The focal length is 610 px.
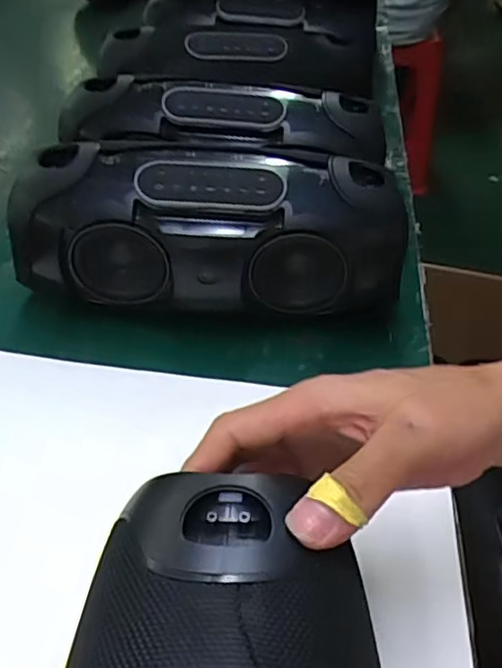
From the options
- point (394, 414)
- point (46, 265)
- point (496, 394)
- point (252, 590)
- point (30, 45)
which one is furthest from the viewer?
point (30, 45)

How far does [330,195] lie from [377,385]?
21.1 centimetres

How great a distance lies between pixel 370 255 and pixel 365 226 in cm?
2.4

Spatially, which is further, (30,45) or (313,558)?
(30,45)

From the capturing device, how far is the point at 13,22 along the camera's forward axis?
51.76 inches

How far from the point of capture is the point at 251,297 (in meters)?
0.47

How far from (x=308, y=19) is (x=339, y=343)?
0.47m

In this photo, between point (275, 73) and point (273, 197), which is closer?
point (273, 197)

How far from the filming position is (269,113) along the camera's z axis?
0.53 meters

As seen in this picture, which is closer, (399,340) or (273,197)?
(273,197)

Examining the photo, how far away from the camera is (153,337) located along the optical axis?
47.5cm

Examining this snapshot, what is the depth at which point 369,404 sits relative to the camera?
0.26 meters

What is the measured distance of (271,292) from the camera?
0.47m

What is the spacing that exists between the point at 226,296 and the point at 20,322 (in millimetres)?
165

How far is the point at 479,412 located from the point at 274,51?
0.51m

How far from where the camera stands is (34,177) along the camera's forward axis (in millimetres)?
442

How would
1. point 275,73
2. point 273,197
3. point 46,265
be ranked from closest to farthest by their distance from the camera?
point 273,197 → point 46,265 → point 275,73

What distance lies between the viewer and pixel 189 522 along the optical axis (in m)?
0.25

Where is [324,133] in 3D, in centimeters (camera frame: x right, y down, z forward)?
(6.4, -17.5, 53.2)

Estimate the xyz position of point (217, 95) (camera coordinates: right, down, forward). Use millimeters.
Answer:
(-29, -206, 529)

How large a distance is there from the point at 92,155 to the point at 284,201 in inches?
5.81

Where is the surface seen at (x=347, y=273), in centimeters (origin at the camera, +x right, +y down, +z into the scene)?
(7.3, -4.6, 46.1)

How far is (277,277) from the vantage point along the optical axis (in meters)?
0.46
